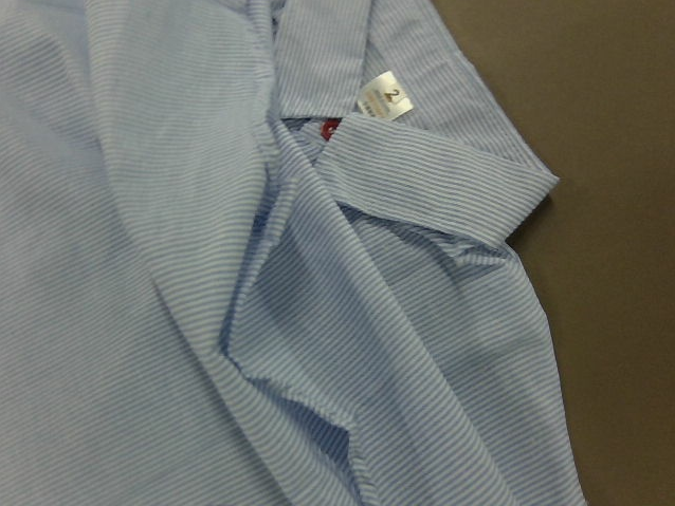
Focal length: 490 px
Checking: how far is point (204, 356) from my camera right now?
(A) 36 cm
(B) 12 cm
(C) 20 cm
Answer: (C)
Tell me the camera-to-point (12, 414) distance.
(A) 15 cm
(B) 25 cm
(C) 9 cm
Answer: (B)
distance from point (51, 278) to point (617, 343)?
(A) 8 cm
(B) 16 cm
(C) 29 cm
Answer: (C)
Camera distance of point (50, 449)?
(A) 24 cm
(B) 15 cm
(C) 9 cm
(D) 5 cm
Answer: (A)
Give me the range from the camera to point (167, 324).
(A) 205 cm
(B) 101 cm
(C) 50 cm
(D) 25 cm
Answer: (D)
